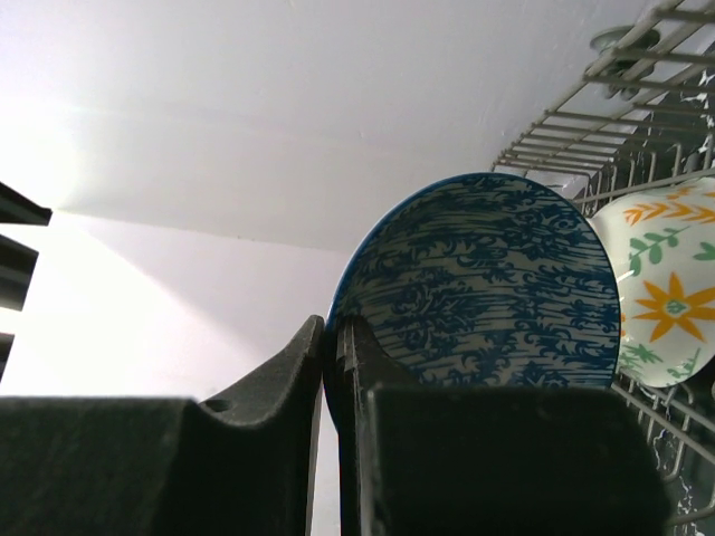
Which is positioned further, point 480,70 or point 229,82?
point 229,82

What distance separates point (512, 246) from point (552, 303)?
3.0 cm

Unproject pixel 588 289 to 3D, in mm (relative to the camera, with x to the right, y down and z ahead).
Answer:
(95, 7, 180)

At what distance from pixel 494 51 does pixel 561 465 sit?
1.167ft

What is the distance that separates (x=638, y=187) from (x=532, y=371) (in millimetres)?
222

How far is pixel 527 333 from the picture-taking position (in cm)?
18.2

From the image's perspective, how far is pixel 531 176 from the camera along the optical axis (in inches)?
18.34

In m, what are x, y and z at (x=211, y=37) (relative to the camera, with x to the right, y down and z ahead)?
(-0.127, -0.204, 0.378)

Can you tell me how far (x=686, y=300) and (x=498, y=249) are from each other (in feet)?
0.326

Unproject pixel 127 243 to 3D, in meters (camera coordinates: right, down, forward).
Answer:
(-0.486, -0.059, 0.920)

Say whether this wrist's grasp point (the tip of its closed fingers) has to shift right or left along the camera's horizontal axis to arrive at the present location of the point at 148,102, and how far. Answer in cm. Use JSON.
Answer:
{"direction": "left", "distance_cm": 23.3}

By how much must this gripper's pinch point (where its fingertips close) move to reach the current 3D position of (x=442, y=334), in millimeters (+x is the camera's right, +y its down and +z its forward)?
(42, 8, 26)

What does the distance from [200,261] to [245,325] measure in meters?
0.165

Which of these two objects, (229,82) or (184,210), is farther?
(184,210)

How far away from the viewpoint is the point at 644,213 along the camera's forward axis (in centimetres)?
22.5

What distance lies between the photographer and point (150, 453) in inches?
1.37

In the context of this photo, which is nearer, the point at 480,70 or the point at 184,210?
the point at 480,70

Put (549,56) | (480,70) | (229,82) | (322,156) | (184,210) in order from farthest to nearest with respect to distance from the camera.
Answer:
(184,210) → (322,156) → (229,82) → (480,70) → (549,56)

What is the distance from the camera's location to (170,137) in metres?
0.569

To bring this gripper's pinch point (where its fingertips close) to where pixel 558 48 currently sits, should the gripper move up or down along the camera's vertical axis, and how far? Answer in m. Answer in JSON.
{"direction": "up", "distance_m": 0.176}

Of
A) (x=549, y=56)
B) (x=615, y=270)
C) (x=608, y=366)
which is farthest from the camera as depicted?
(x=549, y=56)

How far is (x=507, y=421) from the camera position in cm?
3.3

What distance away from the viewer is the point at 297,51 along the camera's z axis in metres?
0.373

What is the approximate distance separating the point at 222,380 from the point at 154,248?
0.313 m

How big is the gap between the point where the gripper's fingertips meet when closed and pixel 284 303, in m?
0.736

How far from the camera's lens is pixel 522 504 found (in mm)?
29

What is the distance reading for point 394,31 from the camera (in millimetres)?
328
